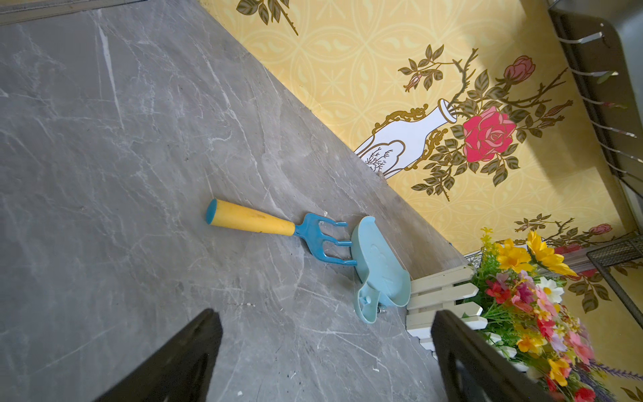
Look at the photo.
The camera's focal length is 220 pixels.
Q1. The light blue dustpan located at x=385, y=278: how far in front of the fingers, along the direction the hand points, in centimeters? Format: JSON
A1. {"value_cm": 22.8}

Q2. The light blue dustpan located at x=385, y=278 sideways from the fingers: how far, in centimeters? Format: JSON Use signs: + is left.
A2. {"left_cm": -10.9}

